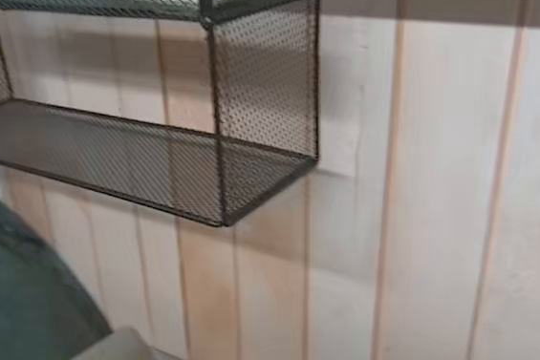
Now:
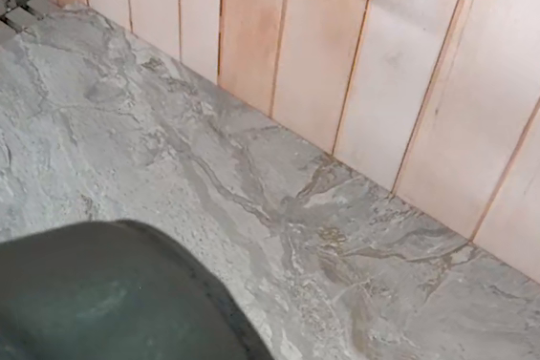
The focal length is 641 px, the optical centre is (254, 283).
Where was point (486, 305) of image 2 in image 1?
out of view
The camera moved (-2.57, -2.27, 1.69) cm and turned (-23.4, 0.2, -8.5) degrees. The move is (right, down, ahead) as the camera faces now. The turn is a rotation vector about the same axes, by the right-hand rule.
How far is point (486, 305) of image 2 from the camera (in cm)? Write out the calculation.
Same point in image 1: out of view, so can't triangulate
Depth ≈ 50.1 cm
